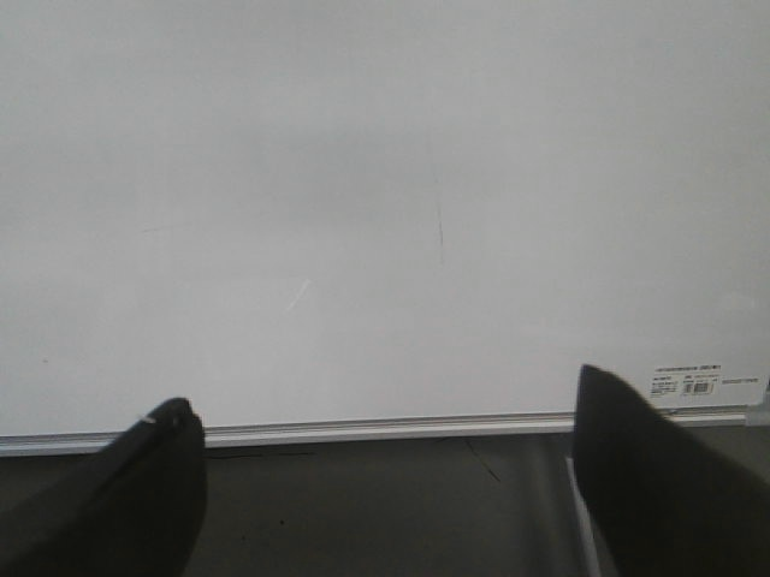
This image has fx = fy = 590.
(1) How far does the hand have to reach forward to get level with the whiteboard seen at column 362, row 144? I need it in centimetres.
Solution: Around 24 centimetres
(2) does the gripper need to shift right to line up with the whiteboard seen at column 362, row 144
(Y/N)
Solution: N
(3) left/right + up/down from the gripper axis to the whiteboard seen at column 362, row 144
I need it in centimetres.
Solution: 2 centimetres to the left; 2 centimetres up
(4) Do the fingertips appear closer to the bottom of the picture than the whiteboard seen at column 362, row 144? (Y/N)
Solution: Y
